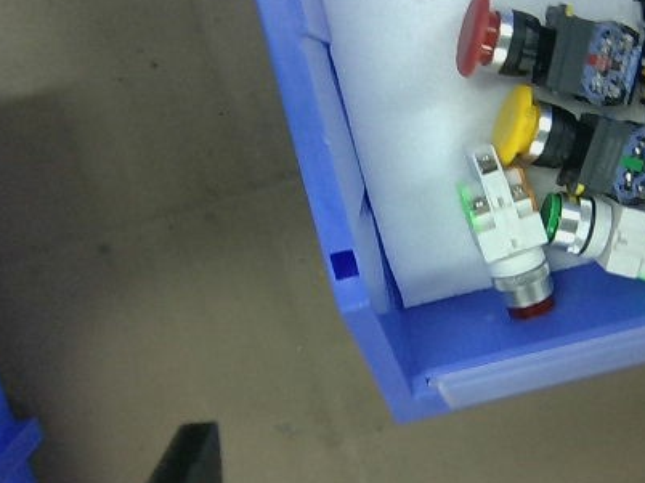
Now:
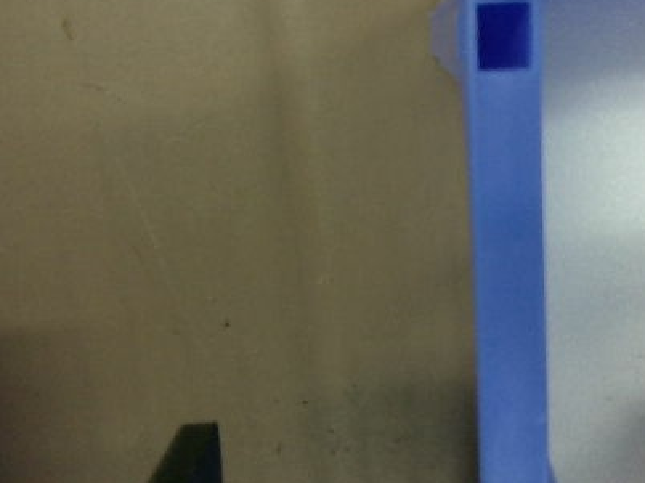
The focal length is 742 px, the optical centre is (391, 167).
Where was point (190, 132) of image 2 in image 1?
out of view
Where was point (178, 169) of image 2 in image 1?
out of view
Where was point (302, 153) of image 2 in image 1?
out of view
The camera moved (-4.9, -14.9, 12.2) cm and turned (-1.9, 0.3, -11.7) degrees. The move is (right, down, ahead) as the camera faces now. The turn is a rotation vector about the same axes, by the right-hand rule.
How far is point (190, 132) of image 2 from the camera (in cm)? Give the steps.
Same point in image 1: out of view, so can't triangulate
Estimated depth: about 24.6 cm
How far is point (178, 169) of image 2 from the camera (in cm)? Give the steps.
Same point in image 1: out of view, so can't triangulate
Estimated depth: about 24.8 cm
